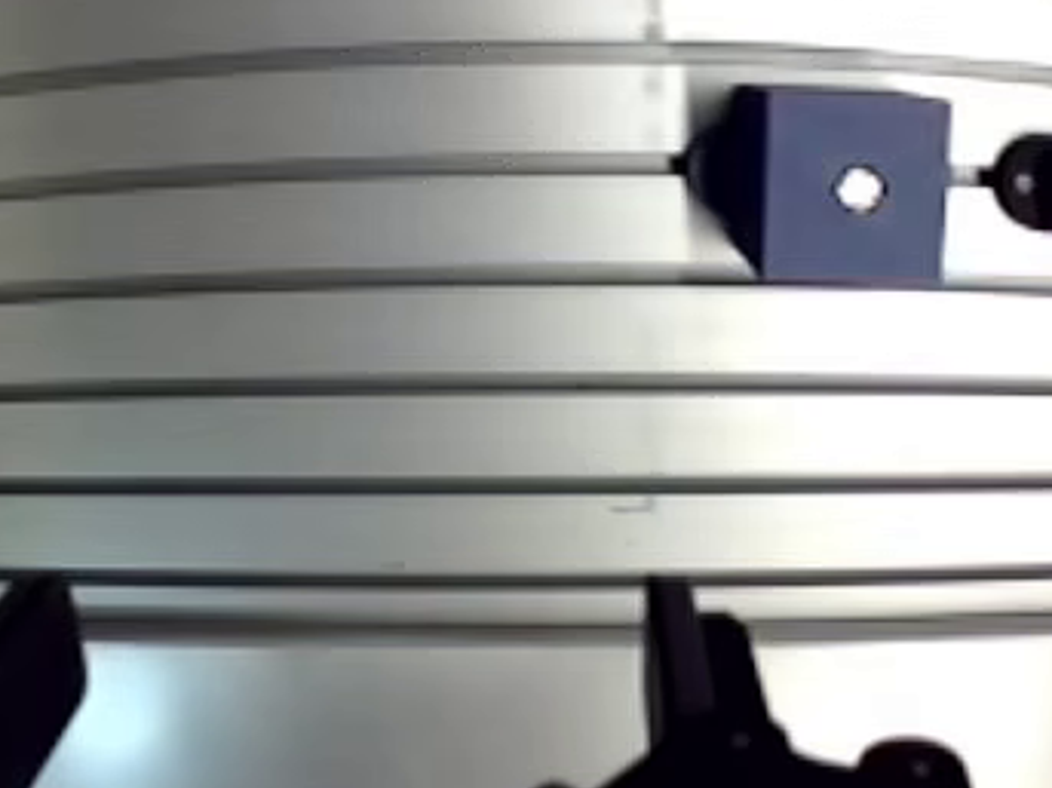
**Question:** Quick check: is the dark blue block seen at (795, 136) too wide for fingers that open to 100 millimetres?
a: Yes
b: No
**Answer:** b

**Question:** How must the dark blue block seen at (795, 136) translate in the camera frame (left/right, up/down, forward/back) to arrive where the screw seen at (860, 188) is?
a: left 27 millimetres; down 18 millimetres; forward 8 millimetres
b: right 27 millimetres; down 18 millimetres; forward 8 millimetres
**Answer:** b

